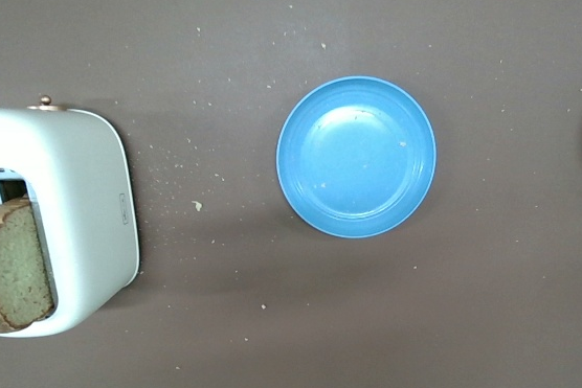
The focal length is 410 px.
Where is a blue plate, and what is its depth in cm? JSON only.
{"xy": [356, 156], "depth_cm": 52.0}
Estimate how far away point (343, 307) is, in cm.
58.7
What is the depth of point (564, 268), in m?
0.582
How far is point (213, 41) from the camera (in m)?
0.480
